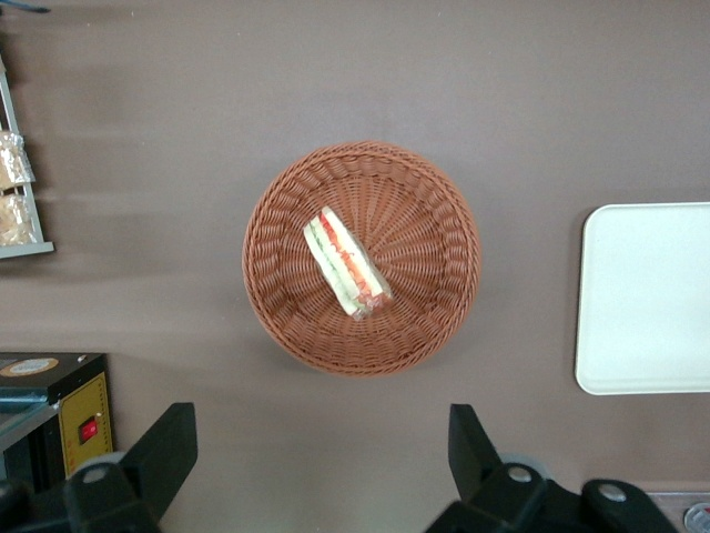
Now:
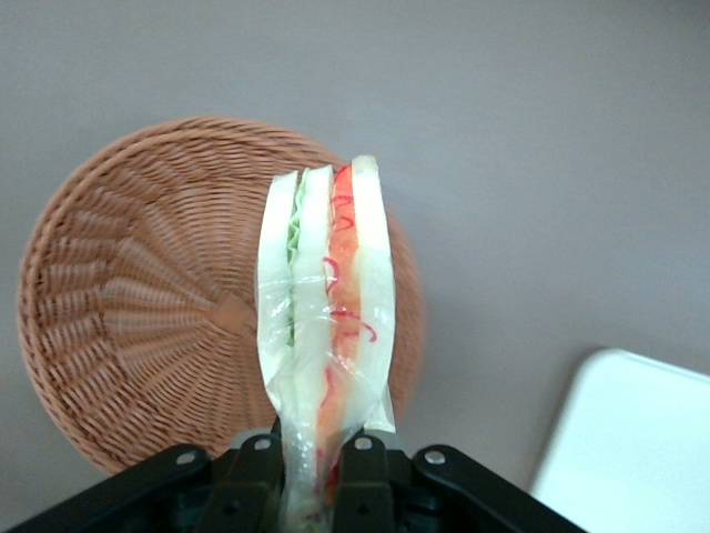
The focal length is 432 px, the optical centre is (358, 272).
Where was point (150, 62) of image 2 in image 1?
[265, 129]
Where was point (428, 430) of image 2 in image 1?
[500, 295]
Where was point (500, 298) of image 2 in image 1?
[518, 198]
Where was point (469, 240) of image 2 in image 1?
[487, 168]
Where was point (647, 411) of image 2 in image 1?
[637, 238]
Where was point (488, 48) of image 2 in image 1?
[461, 47]
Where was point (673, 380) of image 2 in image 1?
[648, 213]
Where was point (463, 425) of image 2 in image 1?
[520, 285]
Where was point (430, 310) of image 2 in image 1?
[477, 220]
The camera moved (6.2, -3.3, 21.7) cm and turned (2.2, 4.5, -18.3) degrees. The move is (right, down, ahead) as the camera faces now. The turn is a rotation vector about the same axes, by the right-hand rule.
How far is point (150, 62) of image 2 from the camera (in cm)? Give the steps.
In image 1: (265, 129)
Lens distortion: small
With the camera's turn undone = (265, 129) rotated by (-2.2, -4.5, 18.3) degrees = (278, 118)
Disparity in x = 278 - 150 = 128 px
Pixels from centre = 278 - 358 = -80 px
Depth = (focal length * move right - pixels from centre * move ahead) / disparity = (432 * 6.2 - (-80) * 21.7) / 128 = (2678.4 - (-1736)) / 128 = 4414.4 / 128 = 34.5 cm
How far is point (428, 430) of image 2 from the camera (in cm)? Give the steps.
In image 1: (500, 295)
Lens distortion: small
With the camera's turn undone = (500, 295) rotated by (-2.2, -4.5, 18.3) degrees = (448, 348)
Disparity in y = 348 - 430 = -82 px
Pixels from centre = 348 - 272 = 76 px
Depth = (focal length * move down - pixels from centre * move ahead) / disparity = (432 * (-3.3) - 76 * 21.7) / (-82) = (-1425.6 - 1649.2) / (-82) = -3074.8 / (-82) = 37.5 cm
